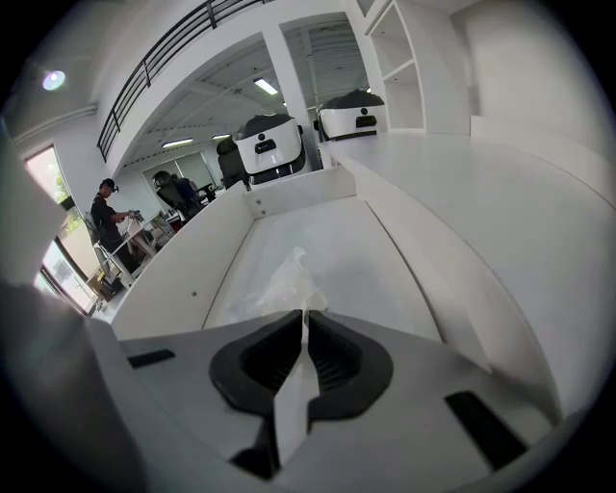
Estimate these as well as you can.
> What depth does the camera see the spot at 209,186 at? Give it in millimeters. Reply in plain English.
Looking through the camera, the spot at 209,186 is about 1530 millimeters away.
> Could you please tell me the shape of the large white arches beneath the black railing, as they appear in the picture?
Curved at the top
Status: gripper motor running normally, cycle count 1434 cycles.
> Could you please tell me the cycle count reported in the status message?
The reported cycle count is 1434 cycles.
> The spot at 224,250 and the drawer floor @ 337,241: distance? Give it in millimeters. Reply in plain English.
A string stretched from the spot at 224,250 to the drawer floor @ 337,241 would measure 209 millimeters.
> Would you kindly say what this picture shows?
A gripper with black fingers is held over an open white drawer containing a clear, crinkled plastic item, in a bright indoor room.
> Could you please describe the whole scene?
A wide-angle view looks past a gripper with black fingers into an open white drawer, with a white surface and shelves to the right. Two white containers with dark tops sit beyond the drawer. In the background on the left, a person in dark clothes and a cap is by a table near some windows, below a black railing.
> From this vantage point, how far off is the drawer floor @ 337,241? Give it in millimeters. Reply in plain English.
The camera is separated from the drawer floor @ 337,241 by 234 millimeters.
